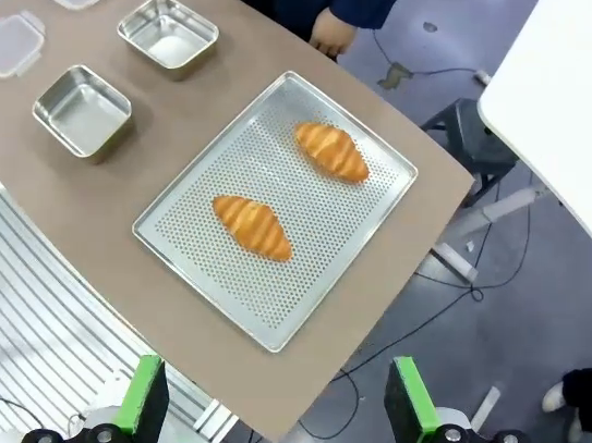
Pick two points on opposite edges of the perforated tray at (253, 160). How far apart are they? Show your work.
Physical size ≈ 30.8 cm
Edge pixels: (208, 146), (348, 265)
Apparent size = √((348 − 208)² + (265 − 146)²) = 184 px
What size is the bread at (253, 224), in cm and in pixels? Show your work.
Physical size ≈ 12.6 cm
Edge pixels: (231, 196), (281, 260)
Apparent size = √((281 − 231)² + (260 − 196)²) = 81 px
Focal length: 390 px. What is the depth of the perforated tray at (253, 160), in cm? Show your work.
Distance from the camera = focal length × physical size ÷ apparent size = 390 × 30.8 ÷ 184 = 65.3 cm
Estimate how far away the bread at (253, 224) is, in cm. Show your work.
Distance from the camera = focal length × physical size ÷ apparent size = 390 × 12.6 ÷ 81 = 60.7 cm
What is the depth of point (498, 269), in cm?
159.6
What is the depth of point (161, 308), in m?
0.60
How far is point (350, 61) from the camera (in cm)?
171.9
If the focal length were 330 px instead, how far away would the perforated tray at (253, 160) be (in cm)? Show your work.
Distance from the camera = focal length × physical size ÷ apparent size = 330 × 30.8 ÷ 184 = 55.2 cm
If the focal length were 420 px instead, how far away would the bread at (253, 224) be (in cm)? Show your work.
Distance from the camera = focal length × physical size ÷ apparent size = 420 × 12.6 ÷ 81 = 65.3 cm
